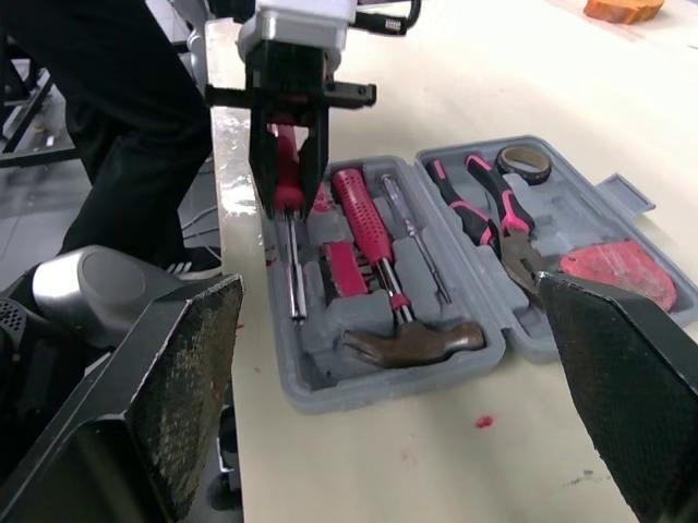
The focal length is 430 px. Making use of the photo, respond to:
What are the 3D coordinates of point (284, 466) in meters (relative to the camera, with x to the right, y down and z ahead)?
(-0.032, 0.098, 0.203)

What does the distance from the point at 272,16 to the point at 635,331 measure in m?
0.196

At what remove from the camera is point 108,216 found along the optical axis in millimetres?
813

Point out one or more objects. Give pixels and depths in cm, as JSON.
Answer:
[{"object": "open tool case", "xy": [327, 386], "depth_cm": 21.8}, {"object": "hammer", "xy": [377, 234], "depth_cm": 28.4}]

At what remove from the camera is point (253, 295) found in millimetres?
276

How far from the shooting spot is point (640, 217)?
1.033 feet

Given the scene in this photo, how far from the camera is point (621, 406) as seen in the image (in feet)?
0.235

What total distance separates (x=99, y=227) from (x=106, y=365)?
875 millimetres

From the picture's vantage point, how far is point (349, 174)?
33.3 cm

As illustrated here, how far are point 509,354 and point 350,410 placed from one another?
9.4 centimetres

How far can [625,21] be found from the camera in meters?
0.601

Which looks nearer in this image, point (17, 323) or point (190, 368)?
point (190, 368)

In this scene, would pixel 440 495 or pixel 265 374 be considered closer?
pixel 440 495

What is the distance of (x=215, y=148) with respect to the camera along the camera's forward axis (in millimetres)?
406

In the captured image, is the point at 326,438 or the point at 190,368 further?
the point at 326,438

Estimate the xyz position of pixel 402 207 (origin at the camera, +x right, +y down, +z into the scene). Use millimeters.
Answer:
(37, -38, 311)

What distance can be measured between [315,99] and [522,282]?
0.163 metres

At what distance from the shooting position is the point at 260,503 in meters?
0.193
